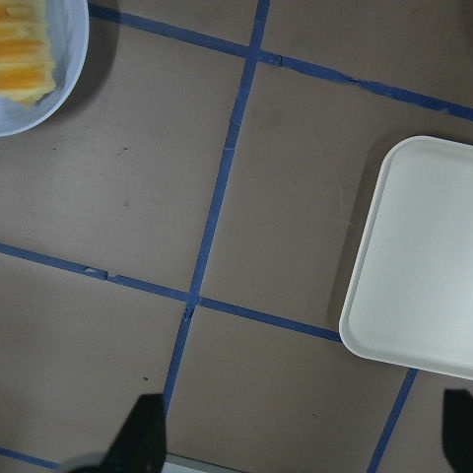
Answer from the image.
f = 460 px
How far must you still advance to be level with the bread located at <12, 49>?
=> The bread located at <12, 49>: 0.224 meters.
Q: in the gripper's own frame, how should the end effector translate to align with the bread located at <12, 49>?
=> The move is 0.215 meters to the left and 0.183 meters up.
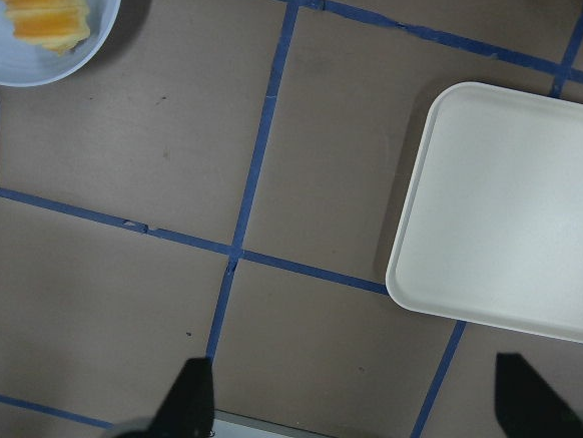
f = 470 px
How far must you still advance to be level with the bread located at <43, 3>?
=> The bread located at <43, 3>: 0.217 meters.
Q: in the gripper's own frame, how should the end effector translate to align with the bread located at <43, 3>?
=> The move is 0.223 meters to the left and 0.184 meters up.
